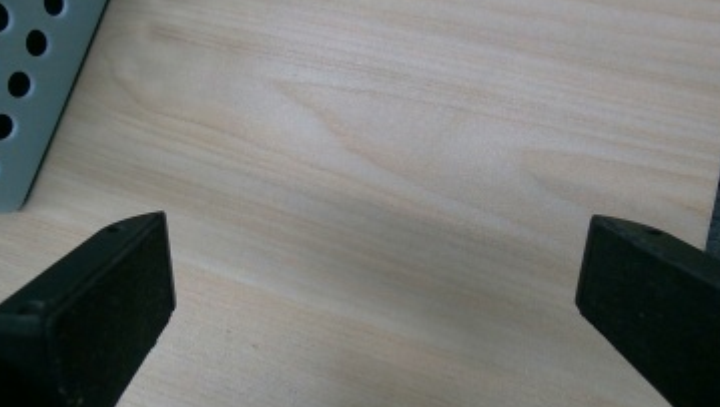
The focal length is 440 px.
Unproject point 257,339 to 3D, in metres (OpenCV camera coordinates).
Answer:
(-0.034, 0.045, 0.142)

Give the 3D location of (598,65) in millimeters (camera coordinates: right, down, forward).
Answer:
(77, -45, 145)

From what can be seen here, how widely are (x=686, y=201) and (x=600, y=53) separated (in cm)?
5.3

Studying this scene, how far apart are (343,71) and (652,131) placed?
0.330 feet

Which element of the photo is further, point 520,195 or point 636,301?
point 520,195

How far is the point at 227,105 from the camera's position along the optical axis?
0.505 feet

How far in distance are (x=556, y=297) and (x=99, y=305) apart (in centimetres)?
12.4

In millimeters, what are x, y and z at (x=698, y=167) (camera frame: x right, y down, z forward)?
(103, -11, 138)

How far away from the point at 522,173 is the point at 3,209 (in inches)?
6.96

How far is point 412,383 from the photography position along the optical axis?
13.6 cm

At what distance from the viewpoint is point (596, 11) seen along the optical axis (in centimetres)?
14.8

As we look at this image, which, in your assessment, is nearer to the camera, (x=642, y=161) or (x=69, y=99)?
(x=642, y=161)

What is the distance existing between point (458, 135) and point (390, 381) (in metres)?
0.082

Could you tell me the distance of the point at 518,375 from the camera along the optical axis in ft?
0.439

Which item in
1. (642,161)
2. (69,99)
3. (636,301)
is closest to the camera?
(636,301)

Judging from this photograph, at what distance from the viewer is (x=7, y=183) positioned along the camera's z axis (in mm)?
142

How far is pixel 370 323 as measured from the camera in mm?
139

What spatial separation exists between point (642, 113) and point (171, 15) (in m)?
0.168

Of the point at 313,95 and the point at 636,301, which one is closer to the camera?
the point at 636,301

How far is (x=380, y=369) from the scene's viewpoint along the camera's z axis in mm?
137

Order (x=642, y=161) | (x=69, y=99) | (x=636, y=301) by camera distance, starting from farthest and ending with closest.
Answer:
(x=69, y=99) → (x=642, y=161) → (x=636, y=301)

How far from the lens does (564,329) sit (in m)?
0.135

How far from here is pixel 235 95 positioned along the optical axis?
6.07 inches
